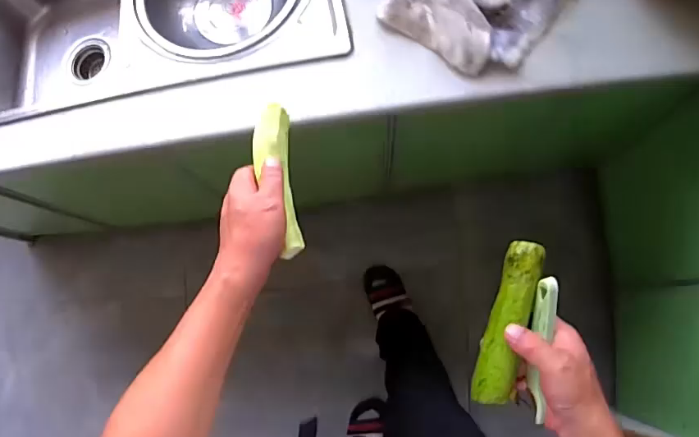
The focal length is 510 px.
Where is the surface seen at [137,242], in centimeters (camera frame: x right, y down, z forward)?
(-65.9, 8.2, 147.9)

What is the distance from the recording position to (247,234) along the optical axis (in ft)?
1.50

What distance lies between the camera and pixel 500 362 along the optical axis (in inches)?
18.34

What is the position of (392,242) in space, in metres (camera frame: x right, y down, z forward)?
(0.116, 0.062, 1.351)

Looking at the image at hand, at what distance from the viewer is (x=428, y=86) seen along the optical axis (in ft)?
2.22

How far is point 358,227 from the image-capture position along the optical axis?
1275 mm

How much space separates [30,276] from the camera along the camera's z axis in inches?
57.97

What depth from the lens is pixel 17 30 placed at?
858 mm

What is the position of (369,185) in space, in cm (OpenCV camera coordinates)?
(4.8, -7.7, 120.9)

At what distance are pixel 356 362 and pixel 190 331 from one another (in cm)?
100.1

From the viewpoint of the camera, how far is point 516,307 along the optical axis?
472 mm

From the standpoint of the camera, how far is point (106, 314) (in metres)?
1.41

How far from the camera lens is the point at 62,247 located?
58.37 inches
